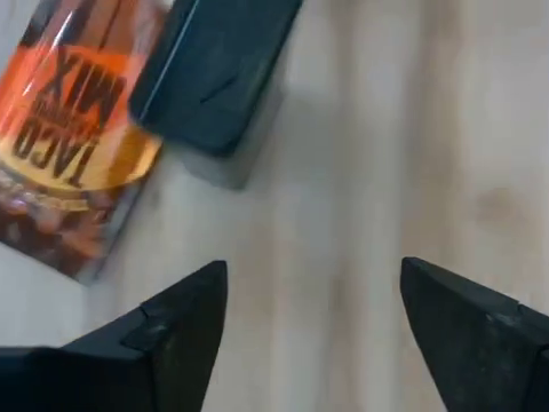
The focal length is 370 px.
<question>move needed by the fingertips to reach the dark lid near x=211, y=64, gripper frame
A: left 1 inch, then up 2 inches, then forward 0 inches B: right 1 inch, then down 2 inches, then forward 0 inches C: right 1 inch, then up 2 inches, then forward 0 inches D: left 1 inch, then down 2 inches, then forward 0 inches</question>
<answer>A</answer>
